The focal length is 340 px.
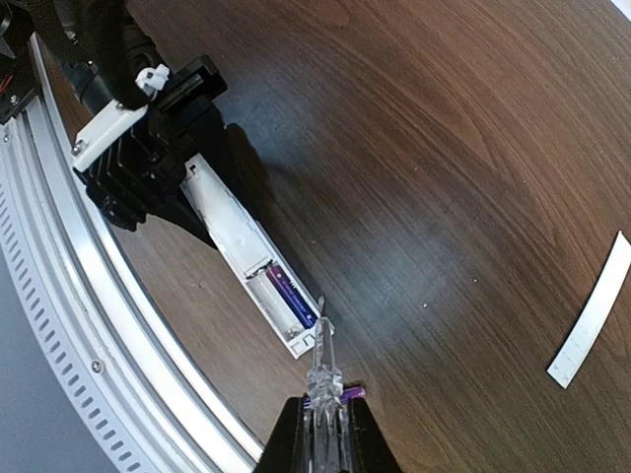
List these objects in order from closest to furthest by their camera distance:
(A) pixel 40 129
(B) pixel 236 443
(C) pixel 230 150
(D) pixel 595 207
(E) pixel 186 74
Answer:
(E) pixel 186 74 → (C) pixel 230 150 → (B) pixel 236 443 → (D) pixel 595 207 → (A) pixel 40 129

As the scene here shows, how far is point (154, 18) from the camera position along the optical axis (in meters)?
0.271

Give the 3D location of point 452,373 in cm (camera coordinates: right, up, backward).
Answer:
(9.4, -10.0, -21.3)

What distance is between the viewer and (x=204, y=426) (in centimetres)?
20.8

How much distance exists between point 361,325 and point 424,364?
0.176ft

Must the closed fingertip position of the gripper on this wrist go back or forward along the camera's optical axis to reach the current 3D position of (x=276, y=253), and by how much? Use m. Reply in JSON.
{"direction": "forward", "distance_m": 0.112}

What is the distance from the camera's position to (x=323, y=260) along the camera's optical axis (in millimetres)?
228

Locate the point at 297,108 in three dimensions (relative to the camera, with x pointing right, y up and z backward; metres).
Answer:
(-0.018, 0.098, -0.247)

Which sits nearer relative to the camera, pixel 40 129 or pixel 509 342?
pixel 509 342

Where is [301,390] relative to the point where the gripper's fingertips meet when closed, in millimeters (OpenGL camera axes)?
(-15, -53, -121)

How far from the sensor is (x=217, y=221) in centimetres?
20.6

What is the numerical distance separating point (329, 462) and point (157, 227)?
0.725 feet

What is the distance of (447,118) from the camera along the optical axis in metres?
0.245

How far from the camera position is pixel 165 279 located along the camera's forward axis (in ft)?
0.745

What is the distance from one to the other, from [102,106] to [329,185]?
15.9cm

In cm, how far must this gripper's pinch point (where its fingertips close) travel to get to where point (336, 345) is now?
12.8

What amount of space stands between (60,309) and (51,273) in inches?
1.33

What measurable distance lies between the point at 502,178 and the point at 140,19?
388mm

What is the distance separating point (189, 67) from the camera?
153 mm

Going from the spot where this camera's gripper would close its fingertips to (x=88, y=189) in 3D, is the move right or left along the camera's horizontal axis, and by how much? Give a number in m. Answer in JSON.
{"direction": "left", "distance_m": 0.083}

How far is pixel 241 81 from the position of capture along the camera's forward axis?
0.253 m

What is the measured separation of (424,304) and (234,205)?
14.4 cm

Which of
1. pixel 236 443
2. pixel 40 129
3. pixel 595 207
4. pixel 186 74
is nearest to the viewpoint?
pixel 186 74

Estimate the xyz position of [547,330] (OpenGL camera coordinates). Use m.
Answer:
(0.180, -0.076, -0.216)

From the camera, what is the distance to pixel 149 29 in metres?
0.269

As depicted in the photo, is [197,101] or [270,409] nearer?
[197,101]
